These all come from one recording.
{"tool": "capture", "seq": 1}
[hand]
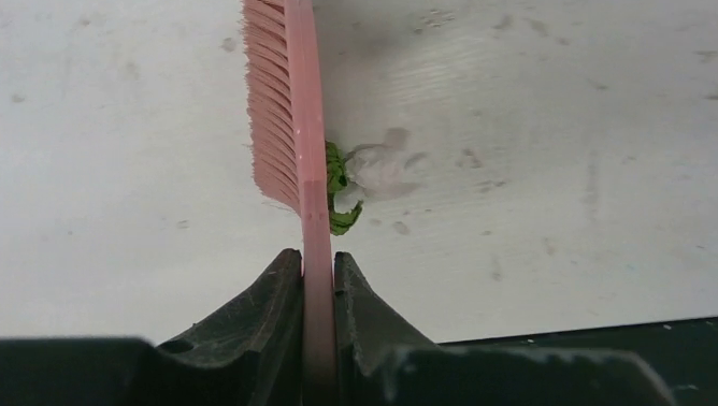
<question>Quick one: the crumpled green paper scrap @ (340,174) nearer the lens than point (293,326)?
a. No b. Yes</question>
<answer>a. No</answer>
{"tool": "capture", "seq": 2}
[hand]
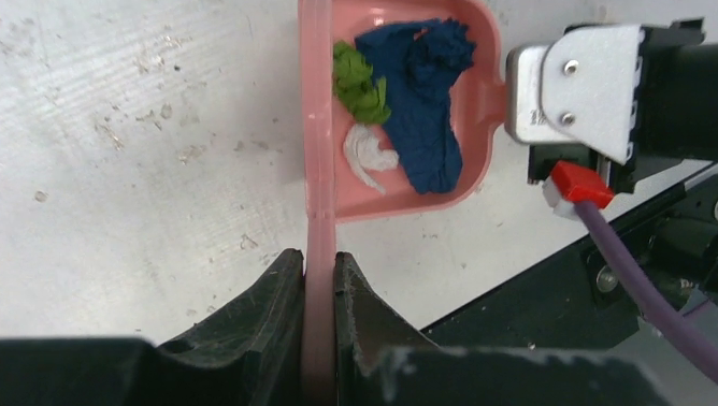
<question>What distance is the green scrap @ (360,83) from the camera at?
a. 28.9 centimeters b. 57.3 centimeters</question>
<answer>a. 28.9 centimeters</answer>
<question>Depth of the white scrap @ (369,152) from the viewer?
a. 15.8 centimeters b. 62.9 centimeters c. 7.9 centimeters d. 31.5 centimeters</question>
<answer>d. 31.5 centimeters</answer>
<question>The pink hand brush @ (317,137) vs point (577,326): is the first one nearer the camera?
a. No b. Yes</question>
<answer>b. Yes</answer>
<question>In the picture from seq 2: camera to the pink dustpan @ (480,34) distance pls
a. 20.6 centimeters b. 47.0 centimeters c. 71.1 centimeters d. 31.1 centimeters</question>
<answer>d. 31.1 centimeters</answer>
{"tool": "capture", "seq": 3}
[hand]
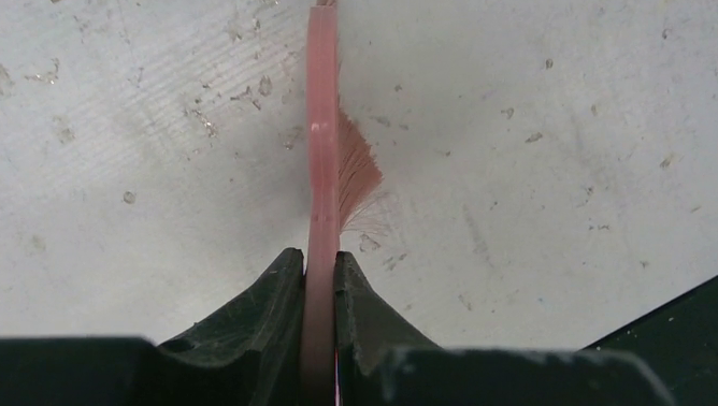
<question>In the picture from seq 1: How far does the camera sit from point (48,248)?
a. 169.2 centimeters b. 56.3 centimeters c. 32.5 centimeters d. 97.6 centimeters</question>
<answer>c. 32.5 centimeters</answer>
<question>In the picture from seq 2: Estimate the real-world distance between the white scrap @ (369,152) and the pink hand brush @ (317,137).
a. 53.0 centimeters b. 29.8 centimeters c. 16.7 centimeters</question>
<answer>c. 16.7 centimeters</answer>
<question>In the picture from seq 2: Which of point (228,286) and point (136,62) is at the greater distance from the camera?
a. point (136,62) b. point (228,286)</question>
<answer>b. point (228,286)</answer>
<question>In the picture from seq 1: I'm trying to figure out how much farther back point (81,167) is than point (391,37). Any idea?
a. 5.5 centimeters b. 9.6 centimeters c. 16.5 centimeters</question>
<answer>a. 5.5 centimeters</answer>
